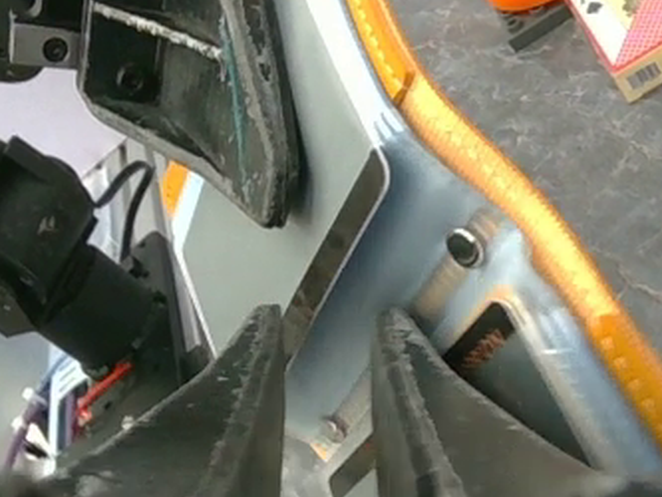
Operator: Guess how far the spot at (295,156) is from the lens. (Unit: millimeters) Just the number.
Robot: 149
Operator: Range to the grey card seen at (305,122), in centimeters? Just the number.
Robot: 14.7
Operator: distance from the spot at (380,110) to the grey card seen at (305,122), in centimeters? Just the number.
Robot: 2.5
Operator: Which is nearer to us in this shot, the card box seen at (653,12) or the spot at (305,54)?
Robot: spot at (305,54)
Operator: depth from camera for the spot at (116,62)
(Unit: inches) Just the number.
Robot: 7.7
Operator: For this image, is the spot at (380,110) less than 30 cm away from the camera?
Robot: Yes
